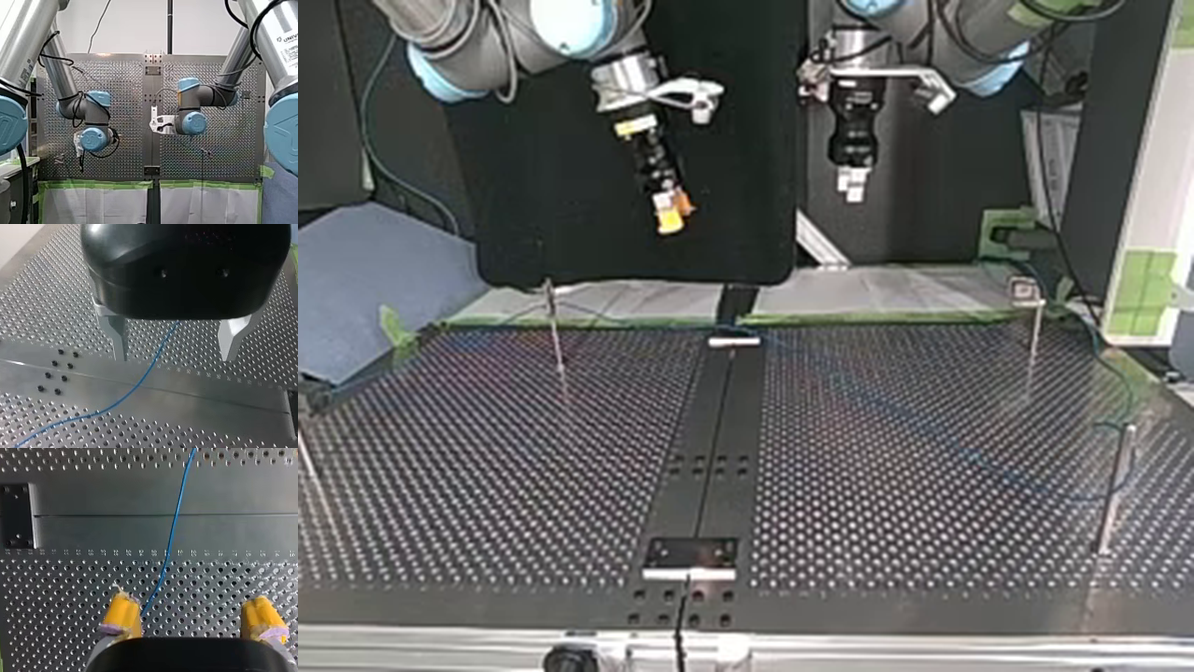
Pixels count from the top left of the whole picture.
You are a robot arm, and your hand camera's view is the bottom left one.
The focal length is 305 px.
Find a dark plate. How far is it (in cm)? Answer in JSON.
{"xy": [17, 515], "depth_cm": 47.4}
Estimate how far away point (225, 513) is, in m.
0.436
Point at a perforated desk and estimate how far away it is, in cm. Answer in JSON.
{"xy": [276, 581], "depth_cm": 44.3}
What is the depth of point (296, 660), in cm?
45.8
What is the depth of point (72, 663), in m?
0.511
